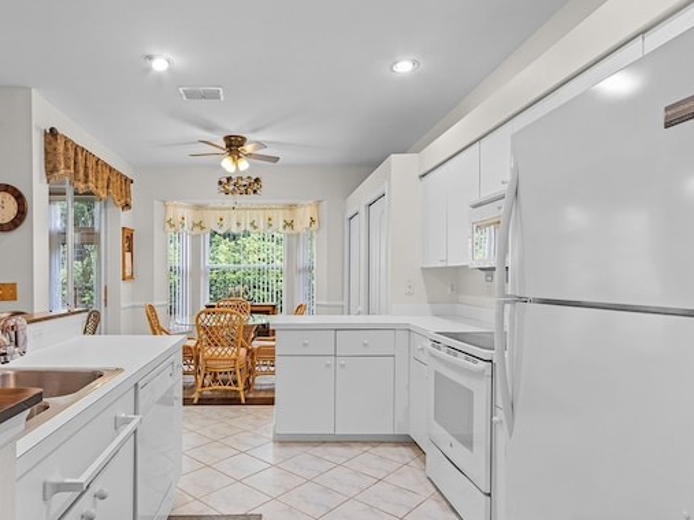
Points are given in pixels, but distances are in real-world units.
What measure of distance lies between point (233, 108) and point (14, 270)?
2.13 meters

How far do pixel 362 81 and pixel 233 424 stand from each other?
2.88 m

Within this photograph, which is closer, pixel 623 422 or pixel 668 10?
pixel 623 422

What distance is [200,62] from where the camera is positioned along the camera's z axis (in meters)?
2.94

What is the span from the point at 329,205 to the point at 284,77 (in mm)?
2915

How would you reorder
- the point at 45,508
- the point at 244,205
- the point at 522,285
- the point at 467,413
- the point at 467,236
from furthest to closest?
the point at 244,205 → the point at 467,236 → the point at 467,413 → the point at 522,285 → the point at 45,508

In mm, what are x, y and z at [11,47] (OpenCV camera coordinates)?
(-2051, -1301, 2682)

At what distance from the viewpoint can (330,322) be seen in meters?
3.37

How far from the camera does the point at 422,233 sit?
381 cm

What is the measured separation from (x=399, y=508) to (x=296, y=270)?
5.45m

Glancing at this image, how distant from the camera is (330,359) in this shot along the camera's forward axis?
3.30 meters

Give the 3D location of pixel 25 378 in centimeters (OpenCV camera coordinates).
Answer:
(-118, 44, 160)

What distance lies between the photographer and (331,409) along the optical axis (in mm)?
3300

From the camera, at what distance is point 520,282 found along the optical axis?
141cm

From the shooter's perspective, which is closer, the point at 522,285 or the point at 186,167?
the point at 522,285

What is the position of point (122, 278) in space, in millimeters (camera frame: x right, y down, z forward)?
(-2681, 221, 5282)

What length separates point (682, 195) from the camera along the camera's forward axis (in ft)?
2.89

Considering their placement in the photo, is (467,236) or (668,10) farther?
(467,236)

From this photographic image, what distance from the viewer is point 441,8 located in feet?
7.92

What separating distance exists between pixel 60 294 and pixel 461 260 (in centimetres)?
359

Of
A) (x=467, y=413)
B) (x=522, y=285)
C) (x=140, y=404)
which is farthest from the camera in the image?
(x=467, y=413)

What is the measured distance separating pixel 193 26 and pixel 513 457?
2.57 m

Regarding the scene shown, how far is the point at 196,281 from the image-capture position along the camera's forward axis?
7.50 m
